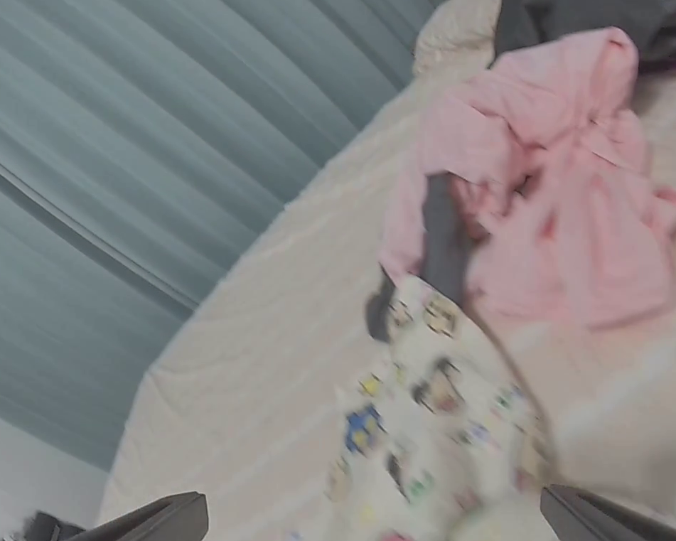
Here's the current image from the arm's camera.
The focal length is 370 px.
Q1. What's the as-the-crow-flies distance from the spot at pixel <633, 28> to the spot at pixel <554, 92>? I need it in cm. Digits only.
A1. 9.4

Q2. What's the range from the camera to the spot at pixel <425, 181>? I need it in cm. Digits only.
A2. 34.0

Q3. How much depth separates the spot at pixel <357, 426> from the spot at pixel <156, 298>? I need it in cm. Digits only.
A3. 125.0

Q4. How far are the spot at pixel <156, 298> and the spot at pixel <271, 17> from each other? I need it in cm. Digits only.
A4. 121.6

Q5. What depth would a depth sensor at the camera report for the spot at pixel <633, 28>? I need it in cm. Digits only.
A5. 22.7

Q6. How far away does the spot at pixel <408, 316> sit from the point where this was shot? I need it in cm. Digits only.
A6. 30.8

Q7. Which one is less deep in the scene, the spot at pixel <271, 17> or the spot at pixel <554, 92>?
A7. spot at pixel <554, 92>

